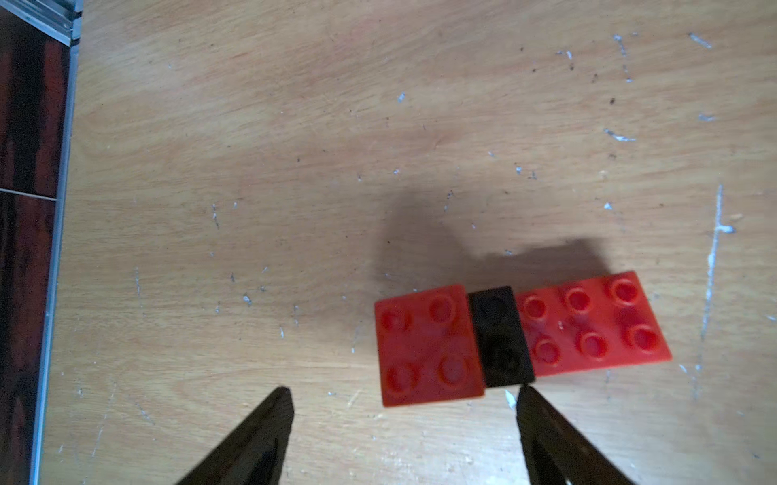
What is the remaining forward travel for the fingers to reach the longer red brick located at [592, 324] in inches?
approx. 0.8 inches

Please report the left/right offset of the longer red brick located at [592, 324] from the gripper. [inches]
right 3.0 inches

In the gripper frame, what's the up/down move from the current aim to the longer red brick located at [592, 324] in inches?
up 0.5 inches

